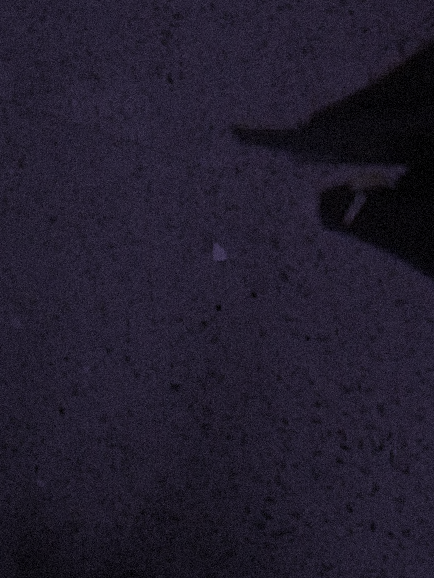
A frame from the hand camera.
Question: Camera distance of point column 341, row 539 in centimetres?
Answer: 26.6 cm

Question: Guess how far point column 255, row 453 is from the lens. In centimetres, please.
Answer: 27.0 cm

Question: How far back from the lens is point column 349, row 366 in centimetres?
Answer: 25.5 cm

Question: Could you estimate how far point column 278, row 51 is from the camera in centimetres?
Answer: 24.5 cm

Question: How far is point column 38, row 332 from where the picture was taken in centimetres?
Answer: 29.0 cm

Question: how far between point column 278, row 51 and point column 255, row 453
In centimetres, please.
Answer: 10.2 cm

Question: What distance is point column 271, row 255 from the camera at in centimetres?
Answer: 25.7 cm

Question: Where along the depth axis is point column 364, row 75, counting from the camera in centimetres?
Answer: 23.8 cm

